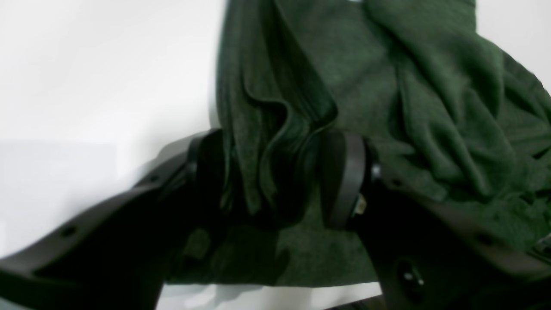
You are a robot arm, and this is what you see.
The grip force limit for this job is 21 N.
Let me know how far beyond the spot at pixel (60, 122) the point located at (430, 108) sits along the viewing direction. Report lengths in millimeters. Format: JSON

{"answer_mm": 45}

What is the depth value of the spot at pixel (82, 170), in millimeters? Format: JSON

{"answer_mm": 97}

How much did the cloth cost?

The photo doesn't show what the cloth cost, so I can't tell.

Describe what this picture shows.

A dark gripper with two fingers is over a crumpled dark green cloth lying on a white surface.

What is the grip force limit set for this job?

21 N

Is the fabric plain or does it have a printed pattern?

The fabric looks plain, with folds and creases but no printed pattern in view.

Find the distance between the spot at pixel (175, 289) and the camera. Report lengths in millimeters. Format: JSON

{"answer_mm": 130}

